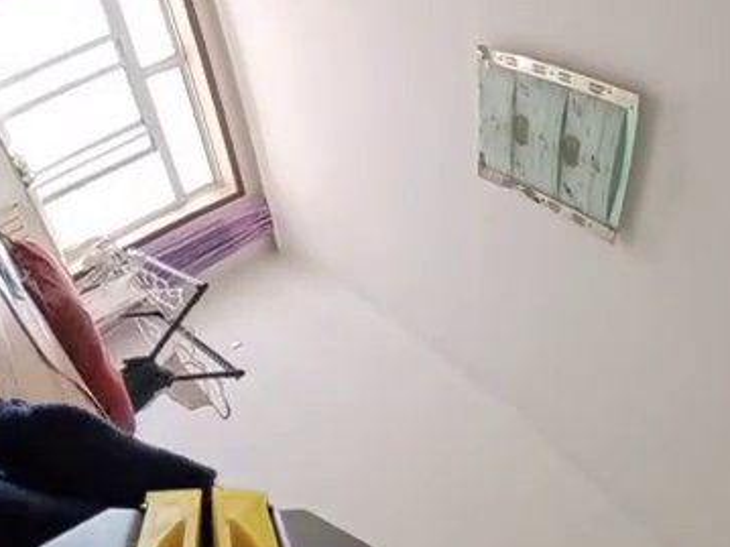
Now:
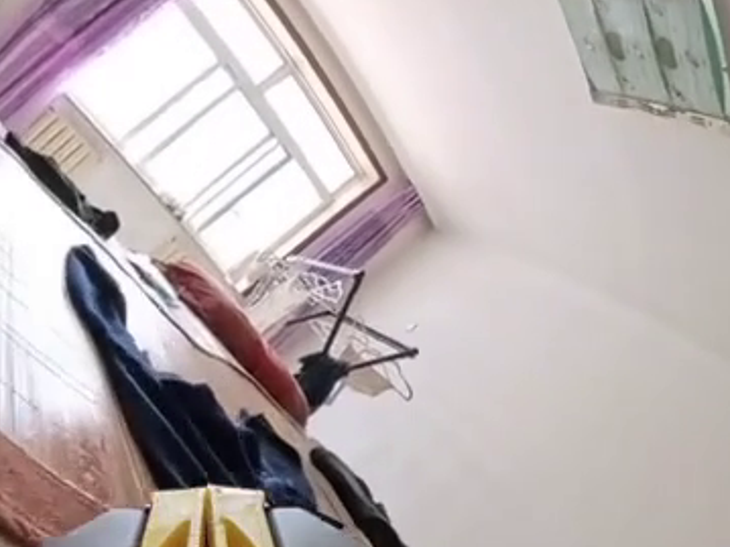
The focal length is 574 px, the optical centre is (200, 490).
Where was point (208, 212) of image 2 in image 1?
[57, 185]
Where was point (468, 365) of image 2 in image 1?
[287, 392]
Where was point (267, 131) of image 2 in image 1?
[139, 116]
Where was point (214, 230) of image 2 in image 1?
[59, 205]
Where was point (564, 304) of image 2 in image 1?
[392, 351]
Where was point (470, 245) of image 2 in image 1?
[312, 275]
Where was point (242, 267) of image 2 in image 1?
[80, 250]
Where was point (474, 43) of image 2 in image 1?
[375, 86]
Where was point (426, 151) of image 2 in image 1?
[292, 175]
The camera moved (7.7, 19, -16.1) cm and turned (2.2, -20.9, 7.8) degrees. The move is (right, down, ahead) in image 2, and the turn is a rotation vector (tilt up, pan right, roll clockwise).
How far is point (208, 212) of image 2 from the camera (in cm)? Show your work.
In image 1: (57, 185)
Lens distortion: too large to triangulate
Depth by eye: about 575.9 cm
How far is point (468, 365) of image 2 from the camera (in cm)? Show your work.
In image 1: (287, 392)
Lens distortion: too large to triangulate
Depth by eye: about 481.9 cm
